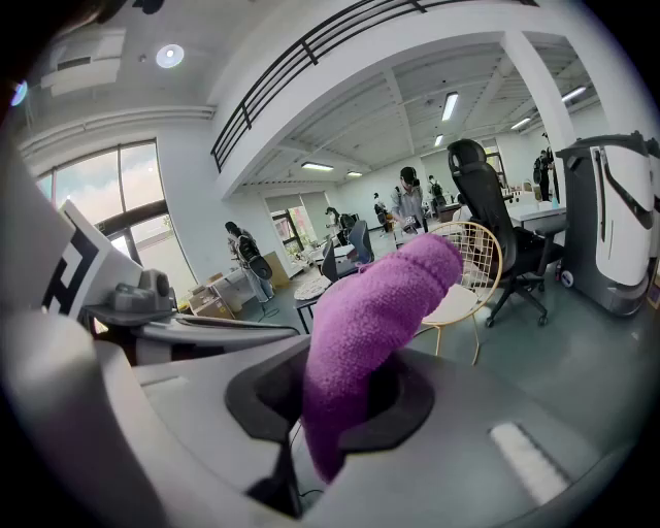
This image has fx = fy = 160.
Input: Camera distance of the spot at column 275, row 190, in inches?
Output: The depth is 165.5 in.
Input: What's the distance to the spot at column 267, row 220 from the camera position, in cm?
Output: 394.5 cm.
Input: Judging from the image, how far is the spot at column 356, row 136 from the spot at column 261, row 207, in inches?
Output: I get 116.0 in.
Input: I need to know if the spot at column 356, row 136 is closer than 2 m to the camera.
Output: No
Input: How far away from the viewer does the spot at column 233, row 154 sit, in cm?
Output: Roughly 218.3 cm from the viewpoint.
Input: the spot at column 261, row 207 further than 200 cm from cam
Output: Yes
